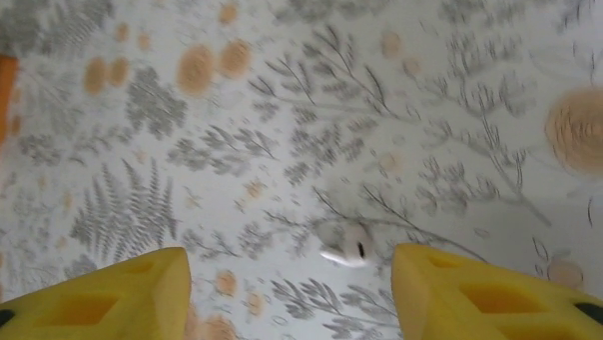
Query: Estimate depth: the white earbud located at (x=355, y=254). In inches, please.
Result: 8.5 inches.
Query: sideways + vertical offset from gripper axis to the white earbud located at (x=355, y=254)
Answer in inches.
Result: Right by 1.5 inches; down by 3.5 inches.
